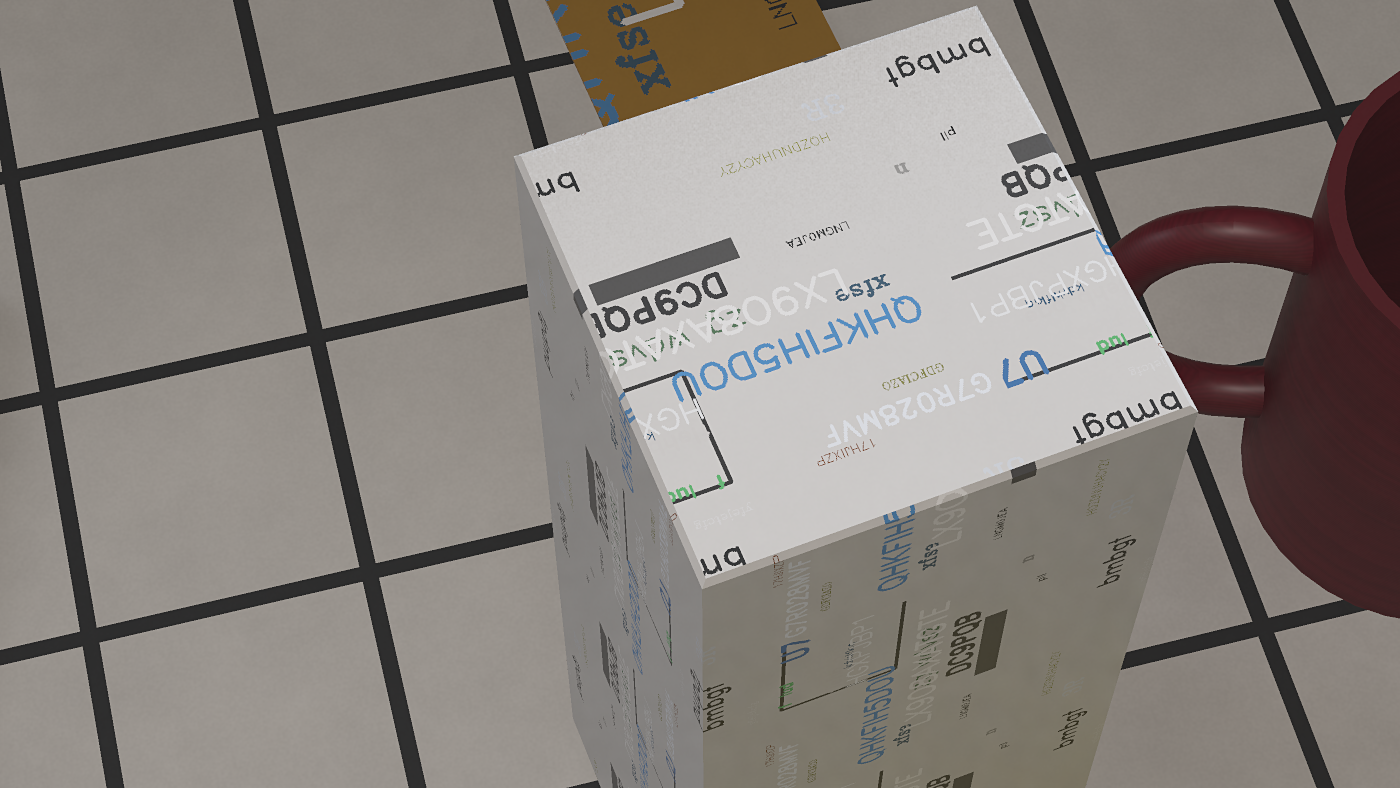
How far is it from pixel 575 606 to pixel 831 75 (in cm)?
12.9

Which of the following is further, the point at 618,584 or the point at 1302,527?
the point at 1302,527

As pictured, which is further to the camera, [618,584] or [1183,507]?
[1183,507]

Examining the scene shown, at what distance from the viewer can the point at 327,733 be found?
547 mm

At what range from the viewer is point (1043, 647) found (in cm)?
41.3

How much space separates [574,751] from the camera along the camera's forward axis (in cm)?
54.5

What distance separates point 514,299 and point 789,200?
220 millimetres

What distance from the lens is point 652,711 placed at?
43.4 centimetres

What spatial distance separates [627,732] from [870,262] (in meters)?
0.126

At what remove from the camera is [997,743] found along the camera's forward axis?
1.445ft

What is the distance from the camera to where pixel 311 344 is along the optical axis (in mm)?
588

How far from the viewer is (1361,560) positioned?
0.545 m

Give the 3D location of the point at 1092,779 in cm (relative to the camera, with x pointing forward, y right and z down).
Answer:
(54.2, 7.3, 7.1)

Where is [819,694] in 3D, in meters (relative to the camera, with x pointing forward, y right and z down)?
(0.396, 0.016, 0.041)

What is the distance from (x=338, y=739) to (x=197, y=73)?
0.515 feet

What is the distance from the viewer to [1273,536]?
0.565 m
